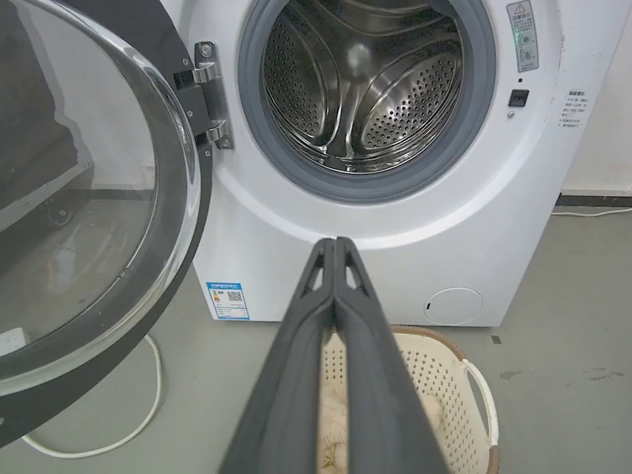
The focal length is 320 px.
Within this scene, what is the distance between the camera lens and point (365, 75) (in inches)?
28.80

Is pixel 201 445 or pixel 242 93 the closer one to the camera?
pixel 242 93

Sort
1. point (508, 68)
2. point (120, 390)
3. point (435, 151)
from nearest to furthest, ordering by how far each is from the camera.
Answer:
point (508, 68)
point (435, 151)
point (120, 390)

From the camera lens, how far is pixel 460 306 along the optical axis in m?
0.608

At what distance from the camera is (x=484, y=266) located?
1.769ft

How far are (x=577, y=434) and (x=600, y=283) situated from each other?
43.5 centimetres

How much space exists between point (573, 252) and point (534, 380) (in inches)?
18.73

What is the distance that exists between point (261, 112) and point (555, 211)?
1.036 metres

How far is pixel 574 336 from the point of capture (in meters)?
0.635

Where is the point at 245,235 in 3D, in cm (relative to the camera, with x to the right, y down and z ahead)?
(-11.7, -0.2, 55.0)

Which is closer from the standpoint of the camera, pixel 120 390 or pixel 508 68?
pixel 508 68

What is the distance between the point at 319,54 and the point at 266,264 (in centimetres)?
48.5

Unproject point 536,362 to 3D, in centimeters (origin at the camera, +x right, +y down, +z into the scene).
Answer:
(43.5, 25.0, 59.8)

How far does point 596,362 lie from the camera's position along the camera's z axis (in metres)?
0.583

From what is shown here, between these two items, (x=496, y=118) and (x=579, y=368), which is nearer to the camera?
(x=496, y=118)

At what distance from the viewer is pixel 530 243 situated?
50.0 cm

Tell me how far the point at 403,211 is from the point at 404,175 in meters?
0.061

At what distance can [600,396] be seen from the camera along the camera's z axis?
532mm

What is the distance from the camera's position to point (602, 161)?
918mm

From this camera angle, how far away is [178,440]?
0.542m

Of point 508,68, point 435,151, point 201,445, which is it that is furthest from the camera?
point 201,445

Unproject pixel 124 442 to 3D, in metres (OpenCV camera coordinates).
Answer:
(-0.313, 0.335, 0.542)

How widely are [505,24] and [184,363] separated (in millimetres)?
757
